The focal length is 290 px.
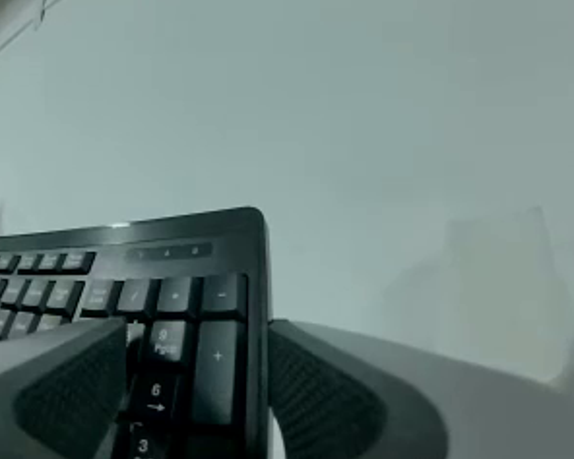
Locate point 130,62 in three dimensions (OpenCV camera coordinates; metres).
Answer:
(-0.397, -0.442, 0.616)

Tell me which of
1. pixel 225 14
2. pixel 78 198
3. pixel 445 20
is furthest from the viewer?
pixel 78 198

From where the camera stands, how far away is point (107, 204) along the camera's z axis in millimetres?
607

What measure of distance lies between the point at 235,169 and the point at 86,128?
1.578 feet

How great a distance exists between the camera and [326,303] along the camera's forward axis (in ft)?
1.665

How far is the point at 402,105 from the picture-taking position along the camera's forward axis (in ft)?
1.618

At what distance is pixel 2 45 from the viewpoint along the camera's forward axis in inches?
32.69

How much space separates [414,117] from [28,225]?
1.047 meters

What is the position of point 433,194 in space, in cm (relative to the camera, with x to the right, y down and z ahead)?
(23.9, -4.9, 48.3)

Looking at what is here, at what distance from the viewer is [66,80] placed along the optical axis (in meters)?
0.676

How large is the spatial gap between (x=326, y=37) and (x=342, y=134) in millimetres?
207

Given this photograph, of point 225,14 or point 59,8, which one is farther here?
point 59,8

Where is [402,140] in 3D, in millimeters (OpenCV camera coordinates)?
(200, -142, 493)

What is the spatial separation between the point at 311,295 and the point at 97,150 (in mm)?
612

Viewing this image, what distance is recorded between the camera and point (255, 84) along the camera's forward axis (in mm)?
544

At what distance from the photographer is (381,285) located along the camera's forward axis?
1.624 feet

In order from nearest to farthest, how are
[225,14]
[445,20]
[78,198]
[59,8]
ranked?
[445,20] < [225,14] < [78,198] < [59,8]

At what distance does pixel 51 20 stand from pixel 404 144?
4.400ft

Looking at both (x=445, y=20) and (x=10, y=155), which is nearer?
(x=445, y=20)

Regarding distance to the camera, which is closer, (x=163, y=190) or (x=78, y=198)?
(x=163, y=190)

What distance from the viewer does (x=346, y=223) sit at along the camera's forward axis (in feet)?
1.663

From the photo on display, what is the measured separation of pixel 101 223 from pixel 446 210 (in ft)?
2.310

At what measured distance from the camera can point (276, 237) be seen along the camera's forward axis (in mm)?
528
